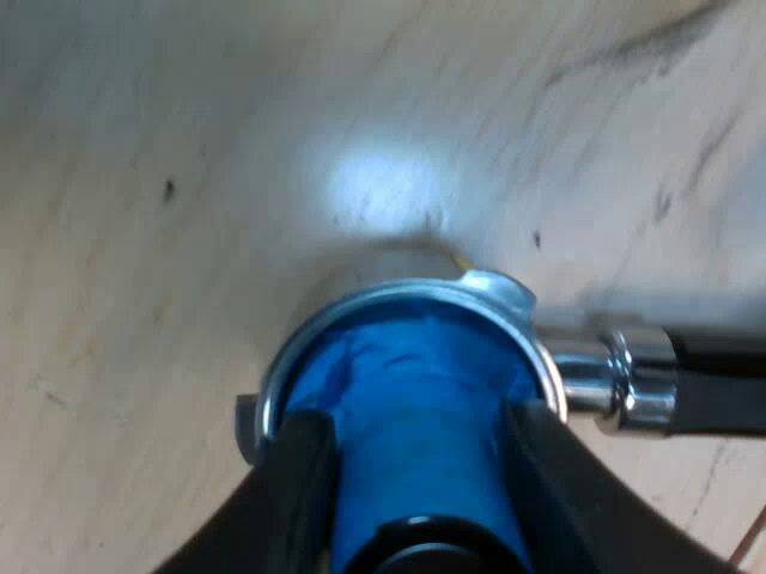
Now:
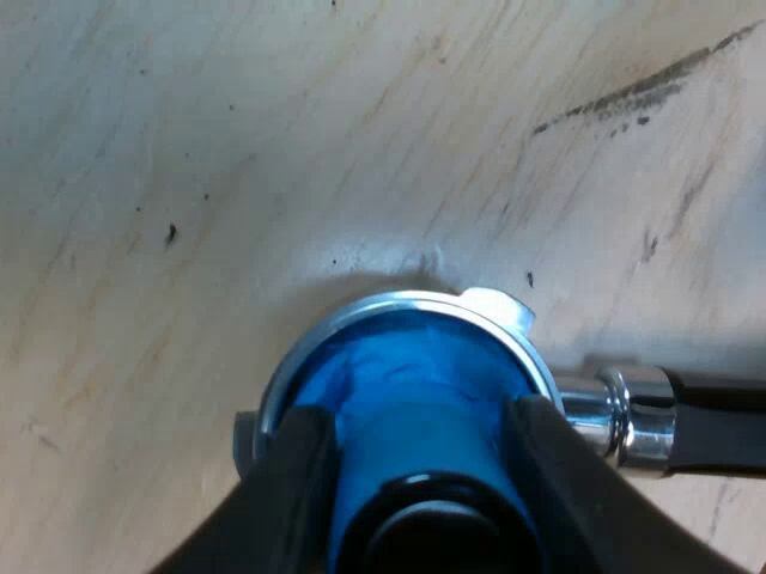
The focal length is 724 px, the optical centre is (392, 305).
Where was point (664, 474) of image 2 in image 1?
[664, 436]
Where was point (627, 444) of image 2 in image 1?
[628, 407]
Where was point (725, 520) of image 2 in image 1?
[720, 479]
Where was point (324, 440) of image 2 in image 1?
on the gripper
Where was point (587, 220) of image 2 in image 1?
[598, 179]
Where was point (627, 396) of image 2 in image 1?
[629, 359]
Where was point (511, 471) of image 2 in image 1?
on the gripper
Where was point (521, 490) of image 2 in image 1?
on the gripper
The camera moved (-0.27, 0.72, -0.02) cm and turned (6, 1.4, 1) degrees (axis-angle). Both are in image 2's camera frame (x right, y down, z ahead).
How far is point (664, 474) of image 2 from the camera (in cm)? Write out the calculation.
Same point in image 1: (664, 436)
Lens distortion: small
Without the rotation = (664, 436) rotated by (-6, -1.4, -1) degrees = (653, 510)
Parallax in y = 510 - 474 = 36 px
Pixels from centre = 510 - 305 = 205 px
Depth = (focal length · move down - pixels from centre · move ahead) / parallax = (724 · 0.72 - 205 · (-0.02)) / 36 = (521.28 - (-4.1)) / 36 = 525.38 / 36 = 14.6 cm
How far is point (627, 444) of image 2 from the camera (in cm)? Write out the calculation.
Same point in image 1: (628, 407)
Lens distortion: small
Without the rotation = (628, 407) rotated by (-6, -1.4, -1) degrees = (616, 481)
Parallax in y = 481 - 444 = 37 px
Pixels from centre = 481 - 305 = 176 px
Depth = (focal length · move down - pixels from centre · move ahead) / parallax = (724 · 0.72 - 176 · (-0.02)) / 37 = (521.28 - (-3.52)) / 37 = 524.8 / 37 = 14.2 cm
